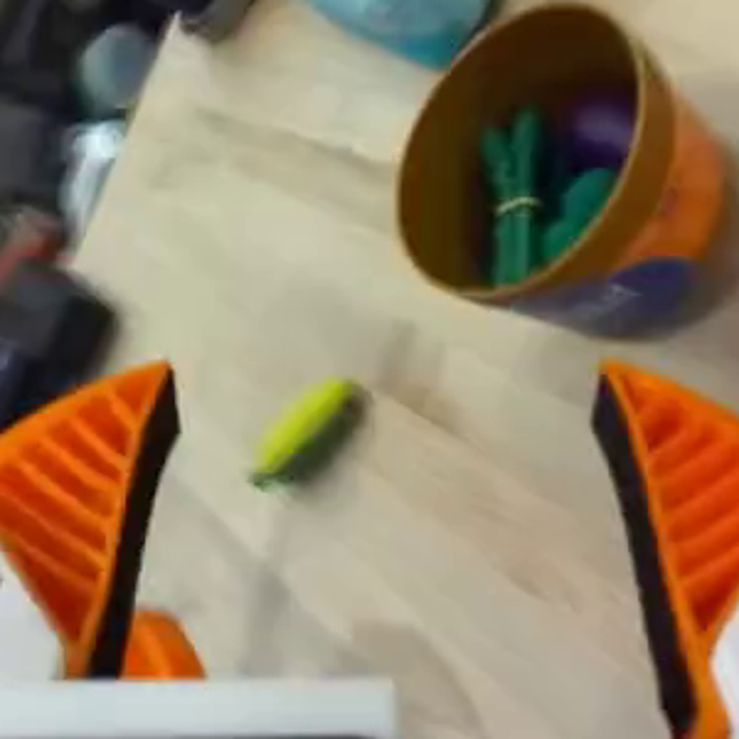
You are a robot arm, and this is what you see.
Between the bucket at [565, 161] and the vegetable at [301, 424], the one closer to the camera is the bucket.
The object referred to as the vegetable at [301, 424] is roughly 3.7 inches long.
A gripper closing on the vegetable at [301, 424] needs an opening of about 1.8 inches.
